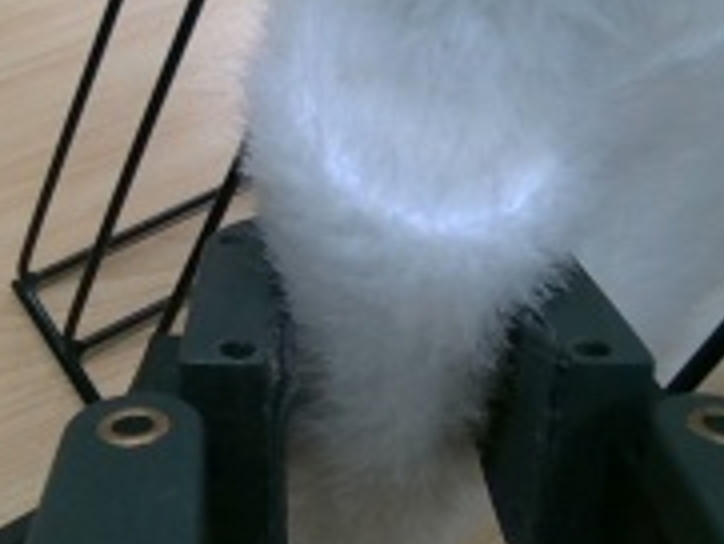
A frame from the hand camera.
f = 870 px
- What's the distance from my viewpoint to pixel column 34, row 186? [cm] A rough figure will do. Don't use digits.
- twenty-eight centimetres
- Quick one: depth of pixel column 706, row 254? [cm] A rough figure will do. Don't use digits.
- thirteen centimetres
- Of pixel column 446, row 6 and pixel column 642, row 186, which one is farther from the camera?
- pixel column 642, row 186
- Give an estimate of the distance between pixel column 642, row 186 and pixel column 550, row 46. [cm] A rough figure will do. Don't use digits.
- three centimetres
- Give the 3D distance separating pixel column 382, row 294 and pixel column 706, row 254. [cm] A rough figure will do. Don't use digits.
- six centimetres
